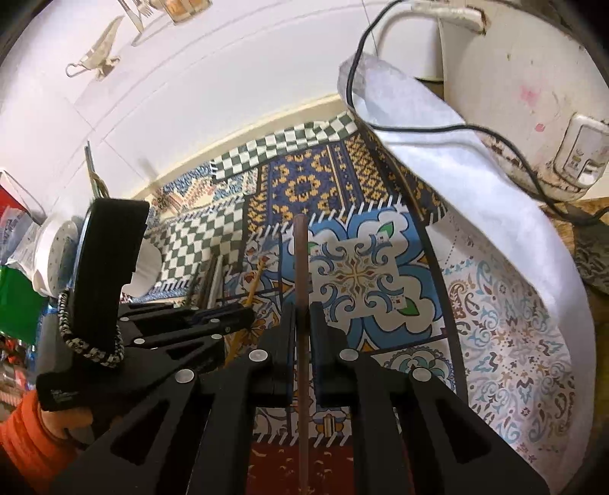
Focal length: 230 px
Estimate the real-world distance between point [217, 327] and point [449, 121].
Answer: roughly 0.274 m
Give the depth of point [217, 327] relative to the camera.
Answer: roughly 0.150 m
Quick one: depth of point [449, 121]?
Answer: roughly 0.170 m
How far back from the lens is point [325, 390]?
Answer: roughly 0.064 m
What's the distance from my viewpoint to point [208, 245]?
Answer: roughly 0.267 m
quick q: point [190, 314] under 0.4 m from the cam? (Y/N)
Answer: Y
